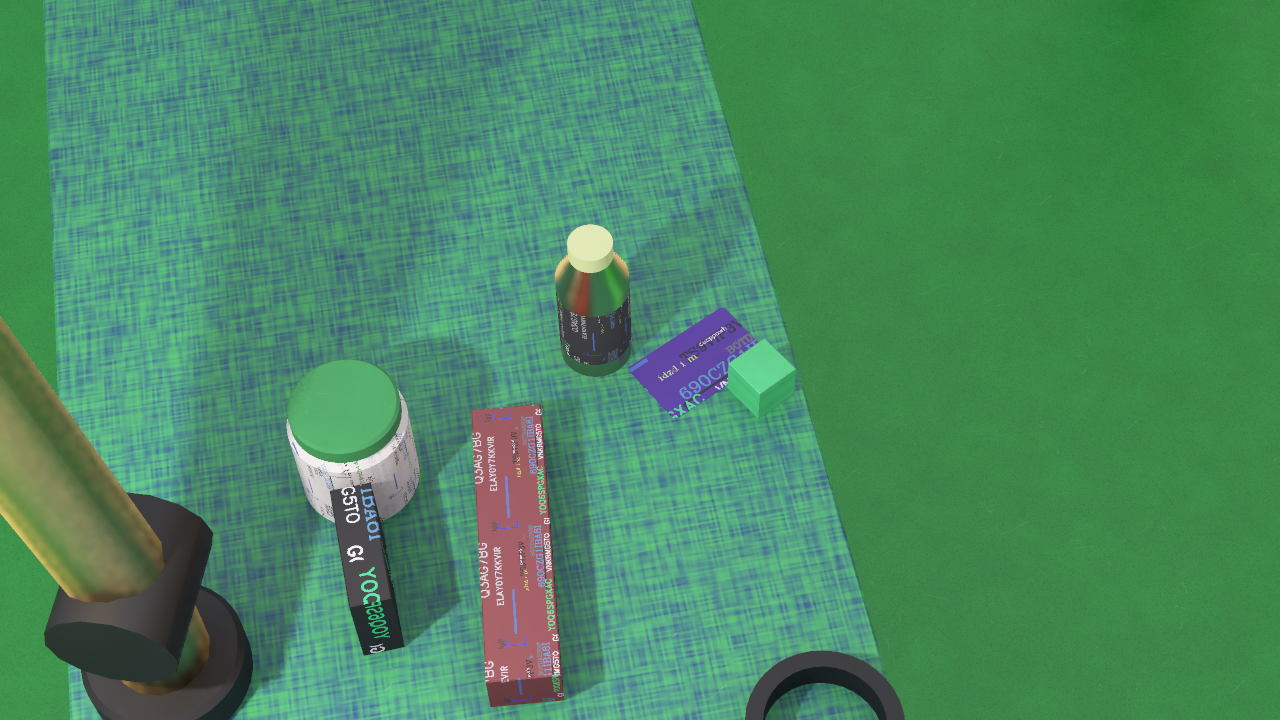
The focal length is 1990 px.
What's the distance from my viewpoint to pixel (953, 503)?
around 6.9ft

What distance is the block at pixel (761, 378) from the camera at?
around 4.4ft

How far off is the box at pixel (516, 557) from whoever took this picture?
around 4.2ft

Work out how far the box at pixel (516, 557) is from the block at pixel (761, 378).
around 0.7ft

